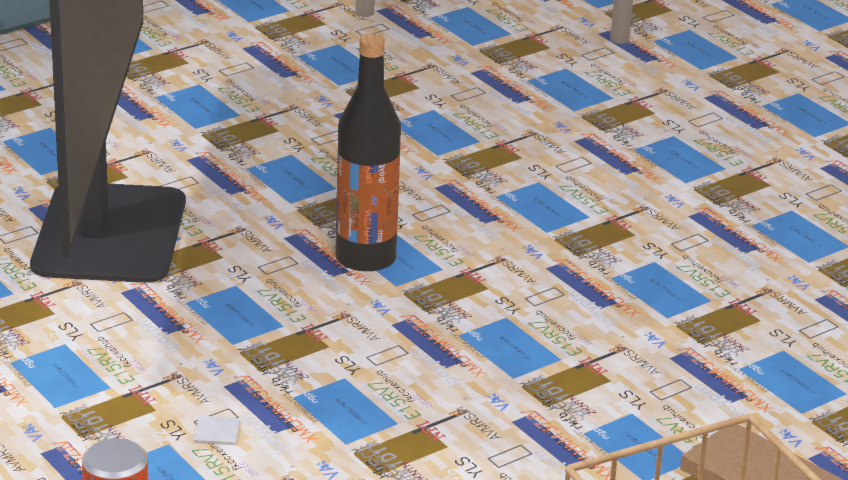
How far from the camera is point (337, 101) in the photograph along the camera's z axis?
336.7cm

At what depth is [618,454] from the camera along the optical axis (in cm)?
241.0

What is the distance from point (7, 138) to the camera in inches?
127.70

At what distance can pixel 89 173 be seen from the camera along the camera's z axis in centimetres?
282.6

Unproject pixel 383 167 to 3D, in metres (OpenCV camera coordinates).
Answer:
(-0.049, -0.087, 2.921)

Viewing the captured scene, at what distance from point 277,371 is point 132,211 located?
1.271 feet

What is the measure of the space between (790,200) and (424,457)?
757 mm

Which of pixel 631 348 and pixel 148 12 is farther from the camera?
pixel 148 12

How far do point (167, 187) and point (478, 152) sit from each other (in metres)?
0.427

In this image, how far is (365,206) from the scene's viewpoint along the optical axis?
2944 mm

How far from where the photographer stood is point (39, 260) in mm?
2968

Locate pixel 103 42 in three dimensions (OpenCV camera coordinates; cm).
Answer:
(-38.0, -23.4, 287.9)

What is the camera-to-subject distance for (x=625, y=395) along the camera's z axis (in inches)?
109.69

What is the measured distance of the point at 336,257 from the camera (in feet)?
9.889

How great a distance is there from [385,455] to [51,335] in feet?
1.476

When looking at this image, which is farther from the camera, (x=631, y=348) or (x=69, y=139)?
(x=631, y=348)

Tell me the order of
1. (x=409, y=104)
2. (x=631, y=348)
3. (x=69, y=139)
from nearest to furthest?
(x=69, y=139) → (x=631, y=348) → (x=409, y=104)

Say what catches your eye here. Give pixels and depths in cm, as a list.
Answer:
- bottle [368, 168]: 291.6 cm
